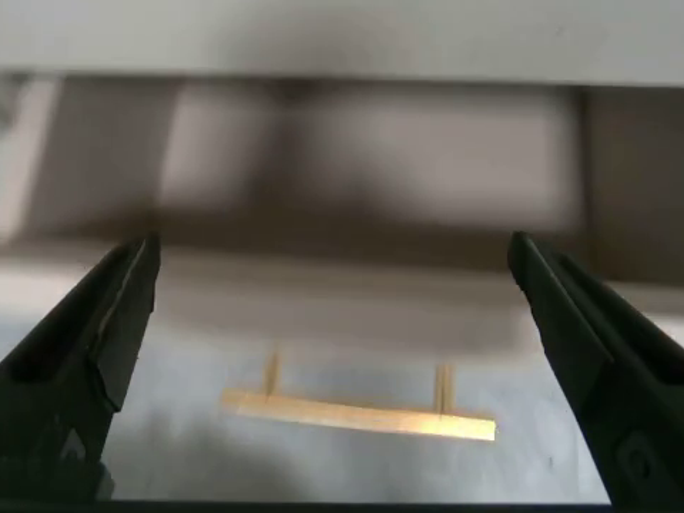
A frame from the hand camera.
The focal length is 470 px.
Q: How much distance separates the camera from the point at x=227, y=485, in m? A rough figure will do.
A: I'd say 0.62 m.
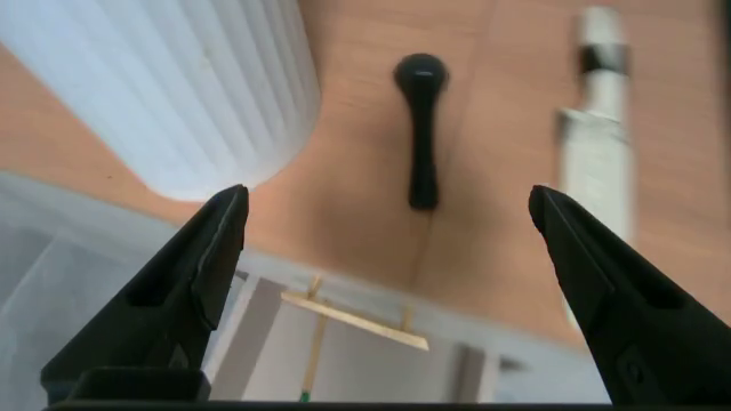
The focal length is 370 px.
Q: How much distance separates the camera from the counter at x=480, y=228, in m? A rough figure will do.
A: I'd say 0.26 m.
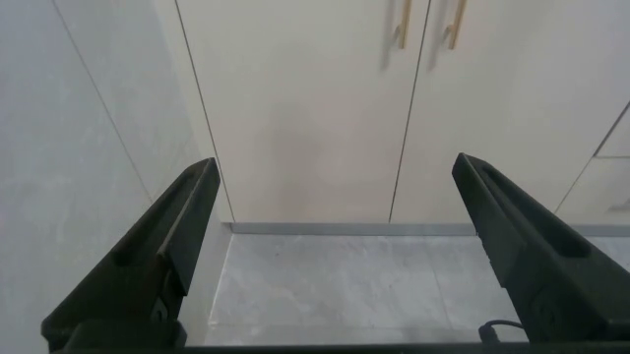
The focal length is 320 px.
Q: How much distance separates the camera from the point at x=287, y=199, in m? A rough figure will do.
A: I'd say 0.75 m.
